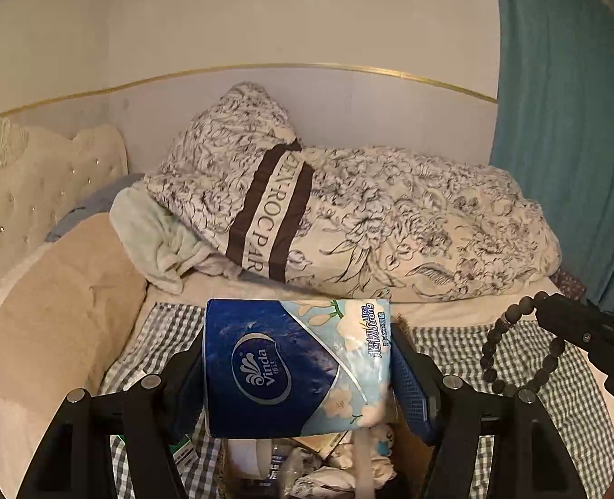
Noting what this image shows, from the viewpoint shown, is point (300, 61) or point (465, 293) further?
point (300, 61)

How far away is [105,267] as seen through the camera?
510 mm

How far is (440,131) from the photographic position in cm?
111.0

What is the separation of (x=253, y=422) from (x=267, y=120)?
0.85 meters

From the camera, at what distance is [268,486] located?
0.23 metres

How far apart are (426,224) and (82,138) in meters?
1.52

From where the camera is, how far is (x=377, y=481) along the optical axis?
0.24 m

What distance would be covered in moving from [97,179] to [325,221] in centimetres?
123.3

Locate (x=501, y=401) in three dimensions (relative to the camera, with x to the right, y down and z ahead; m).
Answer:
(0.061, 0.047, 0.062)

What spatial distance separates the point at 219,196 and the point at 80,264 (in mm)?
373

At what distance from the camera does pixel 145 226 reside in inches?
23.59

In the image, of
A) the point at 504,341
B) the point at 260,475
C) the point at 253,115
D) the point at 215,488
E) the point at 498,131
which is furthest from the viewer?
the point at 498,131

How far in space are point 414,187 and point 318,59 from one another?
756 millimetres

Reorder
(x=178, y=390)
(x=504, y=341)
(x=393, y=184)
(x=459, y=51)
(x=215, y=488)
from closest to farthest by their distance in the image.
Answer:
(x=178, y=390) < (x=215, y=488) < (x=504, y=341) < (x=393, y=184) < (x=459, y=51)

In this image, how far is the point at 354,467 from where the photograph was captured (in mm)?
263

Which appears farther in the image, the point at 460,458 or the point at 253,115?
the point at 253,115

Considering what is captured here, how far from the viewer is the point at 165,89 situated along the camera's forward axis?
112.8 cm

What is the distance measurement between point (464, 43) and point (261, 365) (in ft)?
4.80

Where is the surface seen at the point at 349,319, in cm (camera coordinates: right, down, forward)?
(1.6, 2.6, 10.0)

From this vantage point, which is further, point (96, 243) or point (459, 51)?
point (459, 51)

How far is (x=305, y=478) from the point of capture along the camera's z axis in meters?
0.23

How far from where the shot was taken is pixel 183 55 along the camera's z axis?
40.87 inches

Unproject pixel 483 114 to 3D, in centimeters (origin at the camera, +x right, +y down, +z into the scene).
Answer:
(84.3, -65.0, 102.6)
